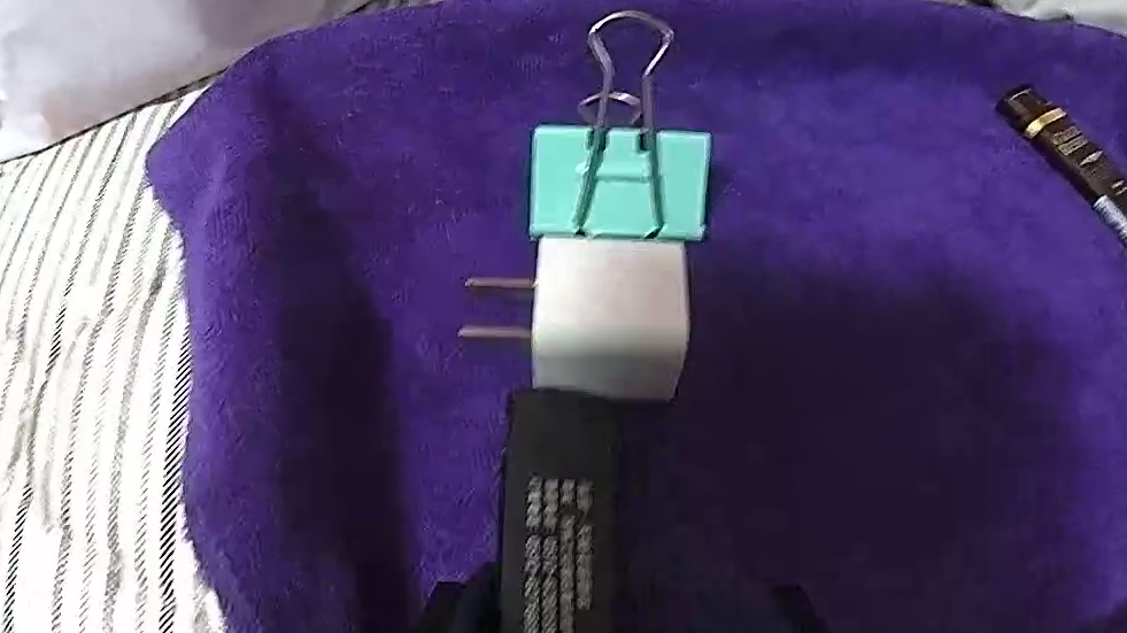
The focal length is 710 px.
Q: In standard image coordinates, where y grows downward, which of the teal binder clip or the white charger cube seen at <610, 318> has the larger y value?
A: the white charger cube
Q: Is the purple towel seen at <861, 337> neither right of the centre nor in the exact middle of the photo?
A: no
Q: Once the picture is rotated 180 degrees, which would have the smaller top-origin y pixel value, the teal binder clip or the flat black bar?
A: the flat black bar
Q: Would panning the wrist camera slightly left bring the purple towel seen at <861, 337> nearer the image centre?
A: no
